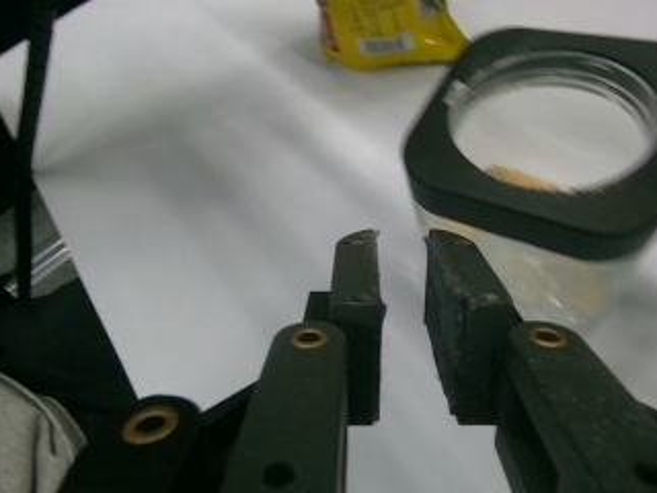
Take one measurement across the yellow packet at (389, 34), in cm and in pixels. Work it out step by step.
True span: about 8.6 cm
Edge pixels: (321, 34), (462, 34)
Span in the image = 462 - 321 = 141 px
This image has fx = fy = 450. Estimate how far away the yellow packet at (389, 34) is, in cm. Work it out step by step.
Depth = focal length * true span / span in the image = 450 * 8.6 / 141 = 27.4 cm
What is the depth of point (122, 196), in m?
0.282
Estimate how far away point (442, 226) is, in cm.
12.6
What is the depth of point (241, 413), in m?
0.064
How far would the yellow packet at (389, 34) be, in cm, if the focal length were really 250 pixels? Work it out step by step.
Depth = focal length * true span / span in the image = 250 * 8.6 / 141 = 15.2 cm
